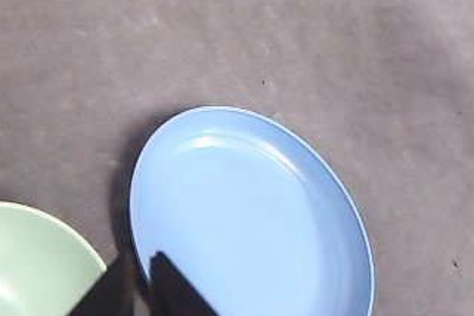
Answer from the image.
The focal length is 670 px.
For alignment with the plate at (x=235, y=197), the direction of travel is right.
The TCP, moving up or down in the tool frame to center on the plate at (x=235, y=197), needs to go 0.165 m down.
